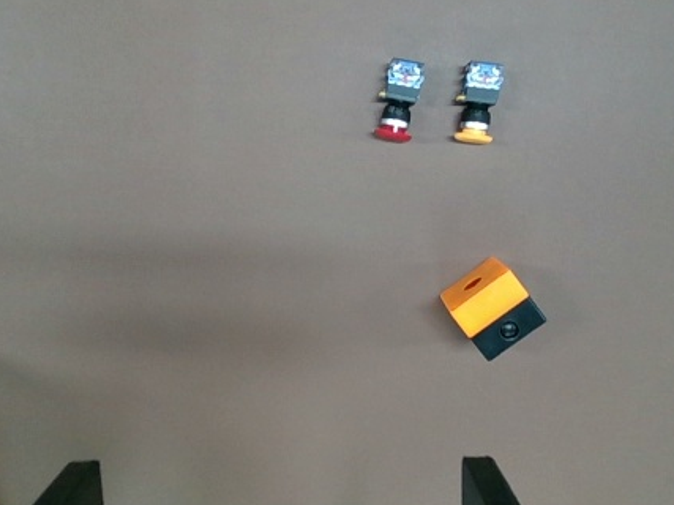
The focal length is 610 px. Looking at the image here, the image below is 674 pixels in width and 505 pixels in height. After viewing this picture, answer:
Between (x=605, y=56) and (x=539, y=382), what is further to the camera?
(x=539, y=382)

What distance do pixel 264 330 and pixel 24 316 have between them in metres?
0.28

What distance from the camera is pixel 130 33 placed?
0.63m

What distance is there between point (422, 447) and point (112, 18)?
579mm

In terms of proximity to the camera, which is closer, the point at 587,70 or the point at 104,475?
the point at 587,70

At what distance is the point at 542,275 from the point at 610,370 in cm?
13.5

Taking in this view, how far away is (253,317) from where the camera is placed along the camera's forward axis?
681 mm

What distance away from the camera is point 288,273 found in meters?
0.67

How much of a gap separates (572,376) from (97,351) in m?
0.54

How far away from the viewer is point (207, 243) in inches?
26.26

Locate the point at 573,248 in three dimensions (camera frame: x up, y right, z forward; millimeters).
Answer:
(4, 253, 660)

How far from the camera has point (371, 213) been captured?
2.157 feet

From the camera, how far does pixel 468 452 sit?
70.5cm

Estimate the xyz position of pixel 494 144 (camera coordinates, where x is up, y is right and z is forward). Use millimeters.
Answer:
(113, 165, 642)

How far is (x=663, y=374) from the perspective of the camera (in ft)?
2.24

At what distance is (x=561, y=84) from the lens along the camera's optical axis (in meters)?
0.63

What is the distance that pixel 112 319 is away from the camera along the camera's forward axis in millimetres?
684

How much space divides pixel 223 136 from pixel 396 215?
20.3 cm

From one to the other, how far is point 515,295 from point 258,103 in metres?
0.33

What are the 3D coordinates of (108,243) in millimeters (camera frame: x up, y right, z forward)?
(10, -254, 669)

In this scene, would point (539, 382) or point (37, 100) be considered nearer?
point (37, 100)
